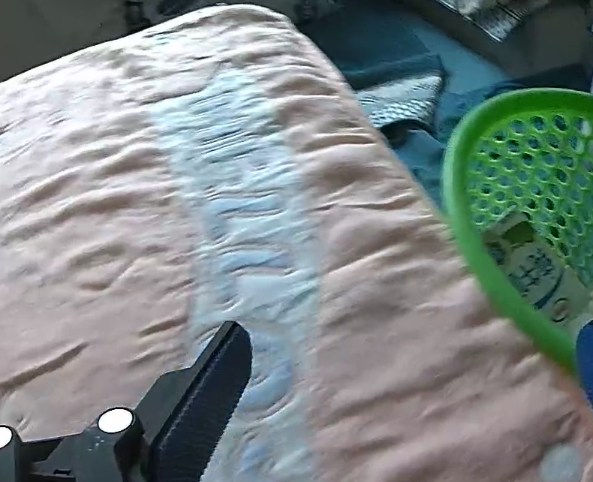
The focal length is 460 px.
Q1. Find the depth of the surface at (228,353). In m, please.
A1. Somewhere near 0.107 meters.

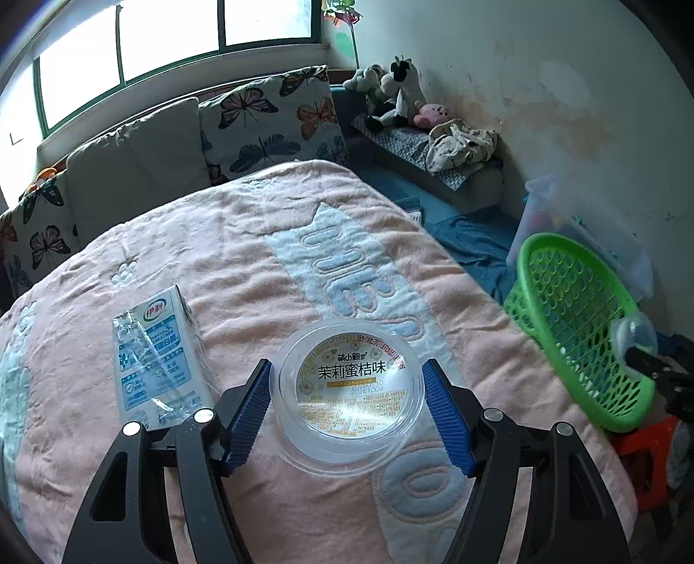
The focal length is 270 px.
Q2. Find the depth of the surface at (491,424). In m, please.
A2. Somewhere near 0.067 meters.

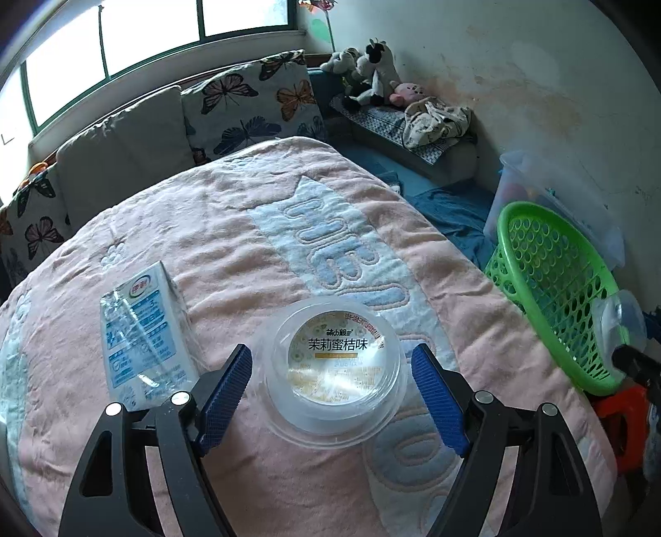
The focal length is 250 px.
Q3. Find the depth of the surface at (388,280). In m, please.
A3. Somewhere near 0.198 meters.

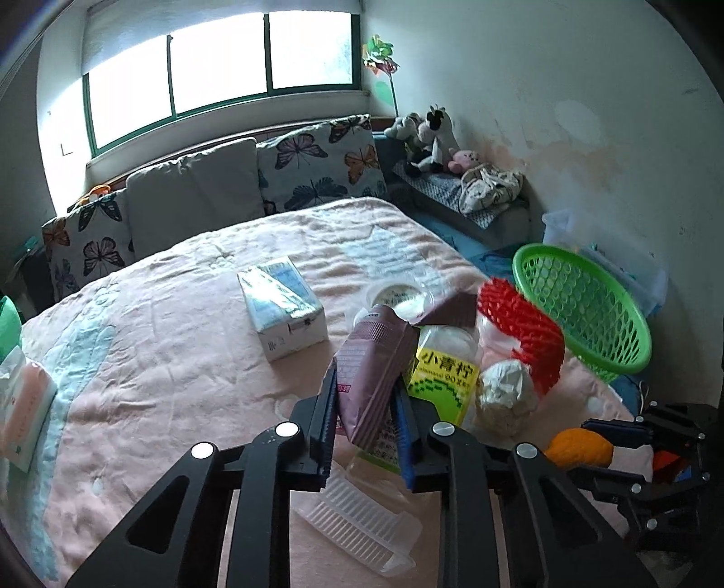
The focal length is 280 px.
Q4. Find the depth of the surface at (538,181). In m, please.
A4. Somewhere near 0.871 meters.

